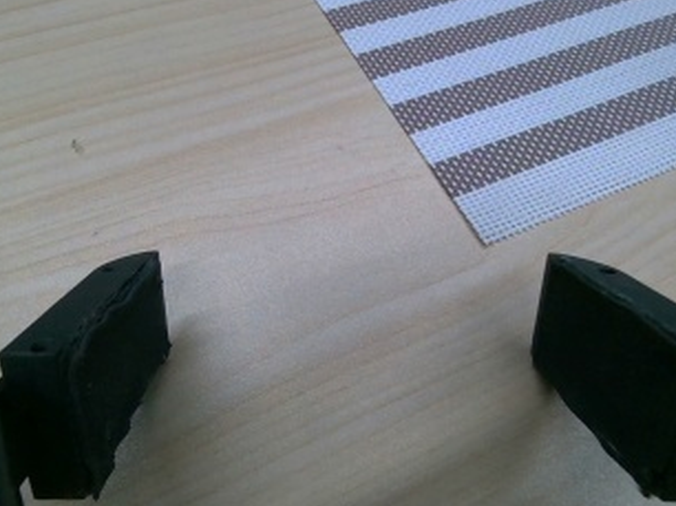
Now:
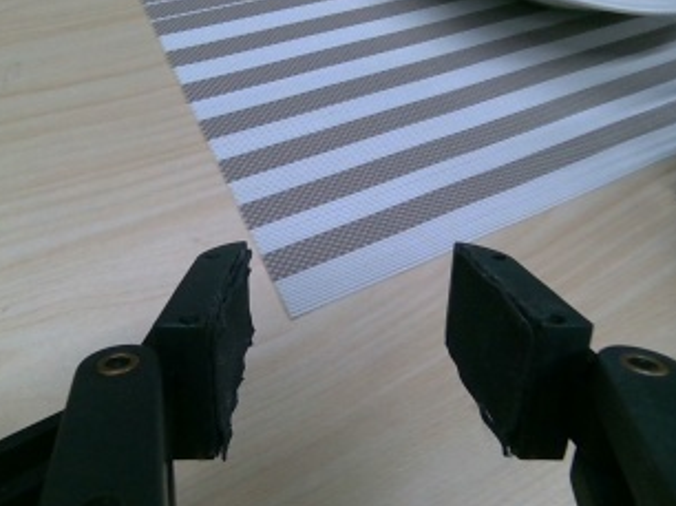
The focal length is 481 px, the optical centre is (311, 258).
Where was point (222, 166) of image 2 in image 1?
[361, 61]
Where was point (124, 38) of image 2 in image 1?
out of view
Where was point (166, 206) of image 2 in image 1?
[295, 108]
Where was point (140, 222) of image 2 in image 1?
[263, 126]
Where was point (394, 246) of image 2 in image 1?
[610, 153]
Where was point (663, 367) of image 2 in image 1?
on the gripper
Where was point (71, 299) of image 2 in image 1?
[182, 220]
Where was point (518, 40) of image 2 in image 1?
out of view
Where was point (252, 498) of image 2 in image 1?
[467, 499]
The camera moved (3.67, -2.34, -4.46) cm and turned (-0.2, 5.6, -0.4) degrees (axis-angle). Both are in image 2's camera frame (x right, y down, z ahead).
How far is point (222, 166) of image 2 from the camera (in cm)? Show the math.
In image 1: (361, 61)
Lens distortion: small
Without the rotation = (361, 61) rotated by (0.2, -5.6, 0.4) degrees = (315, 60)
Shift in y = 60 - 166 = -106 px
Pixels from centre = 60 - 258 = -198 px
Depth = (focal length · move down - pixels from centre · move ahead) / shift = (481 · (-2.34) - (-198) · (-4.46)) / (-106) = (-1125.54 - 883.08) / (-106) = -2008.62 / (-106) = 18.9 cm
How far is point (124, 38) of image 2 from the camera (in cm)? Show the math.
In image 1: out of view, so can't triangulate
Depth by eye ≈ 21.9 cm
